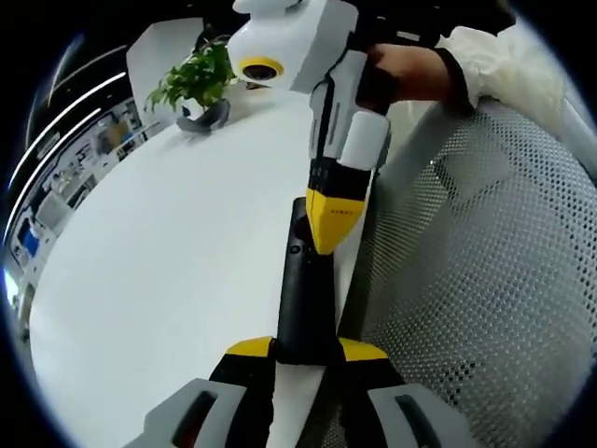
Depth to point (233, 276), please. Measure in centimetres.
16.4cm
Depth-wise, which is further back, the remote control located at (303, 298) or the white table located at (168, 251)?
The white table
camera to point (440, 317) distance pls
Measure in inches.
3.6in
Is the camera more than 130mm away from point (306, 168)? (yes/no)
Yes
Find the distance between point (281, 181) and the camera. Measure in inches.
9.8in
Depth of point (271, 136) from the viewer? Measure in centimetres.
36.4cm
